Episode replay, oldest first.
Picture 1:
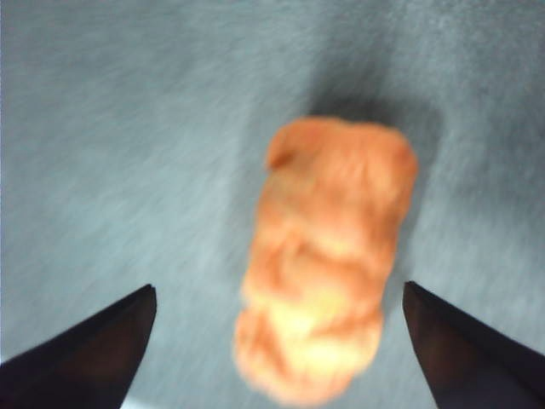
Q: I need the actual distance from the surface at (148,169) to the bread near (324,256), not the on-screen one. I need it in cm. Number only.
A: 10.8
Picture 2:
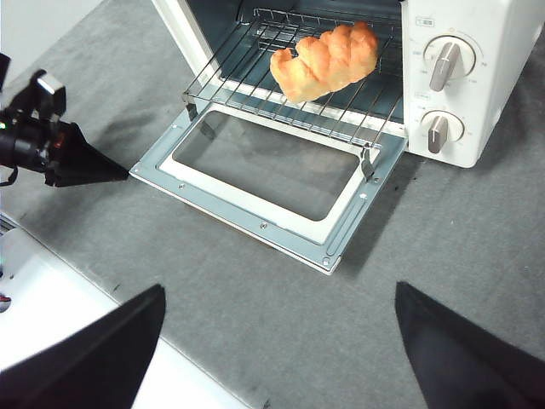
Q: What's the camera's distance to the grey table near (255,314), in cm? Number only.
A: 38.0
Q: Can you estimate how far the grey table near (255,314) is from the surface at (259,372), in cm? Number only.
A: 5.3
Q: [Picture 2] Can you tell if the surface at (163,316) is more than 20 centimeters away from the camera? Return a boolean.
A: false
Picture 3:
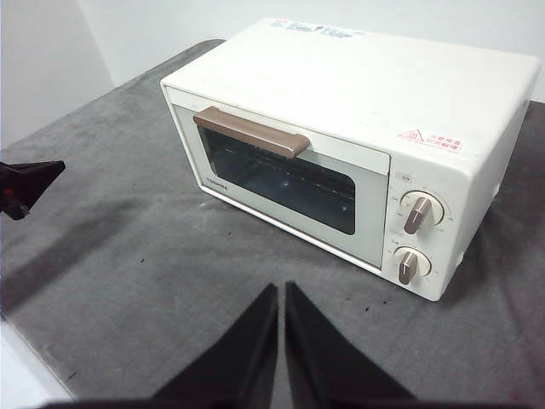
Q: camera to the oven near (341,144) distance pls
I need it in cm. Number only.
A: 34.4
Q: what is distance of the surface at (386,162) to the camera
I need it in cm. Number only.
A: 32.4
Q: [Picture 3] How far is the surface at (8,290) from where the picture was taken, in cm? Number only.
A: 51.5
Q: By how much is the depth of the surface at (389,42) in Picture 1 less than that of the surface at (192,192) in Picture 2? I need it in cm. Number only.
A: 28.6
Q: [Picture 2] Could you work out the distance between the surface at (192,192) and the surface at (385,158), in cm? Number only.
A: 21.5
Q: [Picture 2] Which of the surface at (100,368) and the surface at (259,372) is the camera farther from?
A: surface at (259,372)
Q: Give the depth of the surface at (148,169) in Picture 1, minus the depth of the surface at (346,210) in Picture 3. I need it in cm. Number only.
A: -21.3
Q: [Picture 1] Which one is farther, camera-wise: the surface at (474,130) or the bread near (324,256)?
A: surface at (474,130)
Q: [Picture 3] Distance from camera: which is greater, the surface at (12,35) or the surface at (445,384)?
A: surface at (12,35)
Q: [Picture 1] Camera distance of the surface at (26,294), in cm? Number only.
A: 22.8
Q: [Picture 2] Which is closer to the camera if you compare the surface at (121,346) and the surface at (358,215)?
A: surface at (121,346)
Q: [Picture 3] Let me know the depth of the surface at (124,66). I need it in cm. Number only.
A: 144.6
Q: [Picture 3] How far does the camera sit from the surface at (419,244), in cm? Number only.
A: 35.9
